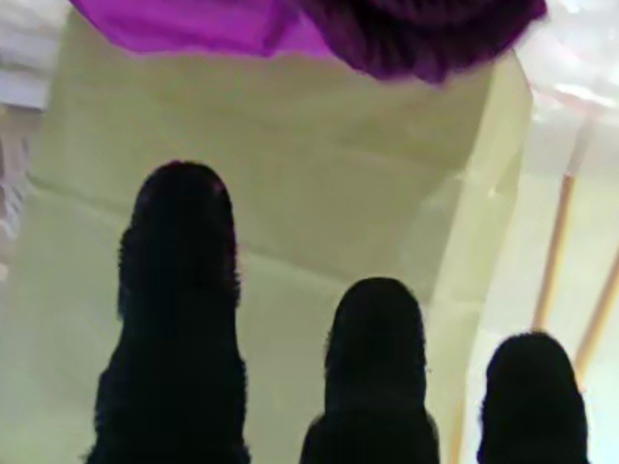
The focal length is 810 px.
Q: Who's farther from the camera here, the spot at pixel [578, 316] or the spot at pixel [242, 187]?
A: The spot at pixel [578, 316] lies farther out.
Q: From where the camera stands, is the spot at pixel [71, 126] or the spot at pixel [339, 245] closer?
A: Should be the spot at pixel [339, 245].
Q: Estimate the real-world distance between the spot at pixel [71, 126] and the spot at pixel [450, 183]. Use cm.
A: I'd say 18cm.
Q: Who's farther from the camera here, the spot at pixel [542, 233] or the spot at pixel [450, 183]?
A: It's the spot at pixel [542, 233].
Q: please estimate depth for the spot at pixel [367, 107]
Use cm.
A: About 33cm from the camera.
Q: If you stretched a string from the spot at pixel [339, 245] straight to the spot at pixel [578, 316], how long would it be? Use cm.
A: Roughly 44cm in a straight line.
